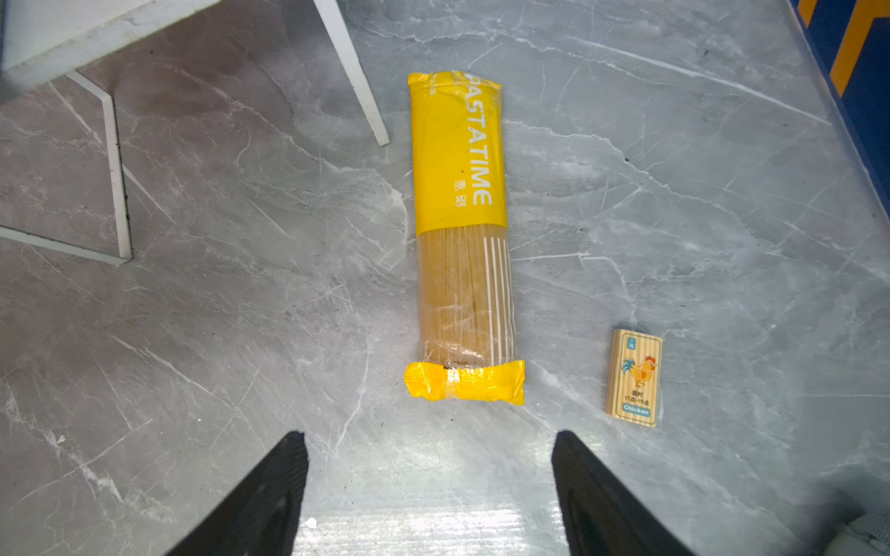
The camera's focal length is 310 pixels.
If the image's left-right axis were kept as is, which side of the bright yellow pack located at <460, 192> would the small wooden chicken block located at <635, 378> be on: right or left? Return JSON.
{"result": "right"}

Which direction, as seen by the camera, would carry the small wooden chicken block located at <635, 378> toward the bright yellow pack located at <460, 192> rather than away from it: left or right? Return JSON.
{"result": "left"}

